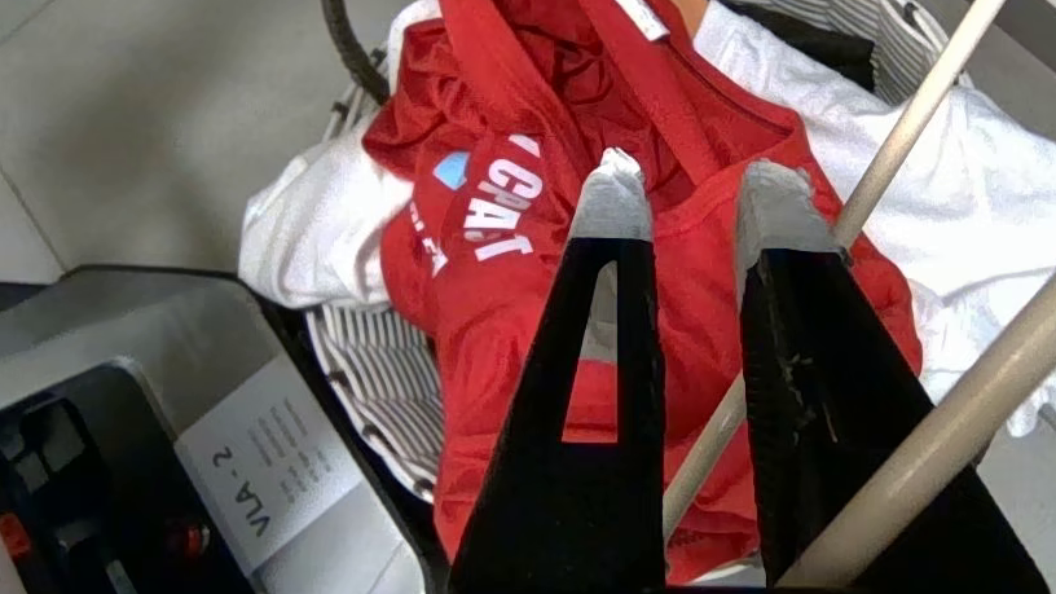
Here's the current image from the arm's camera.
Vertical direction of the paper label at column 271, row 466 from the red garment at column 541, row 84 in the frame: down
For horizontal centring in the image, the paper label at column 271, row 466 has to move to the right.
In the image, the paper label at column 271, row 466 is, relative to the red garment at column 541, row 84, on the left.
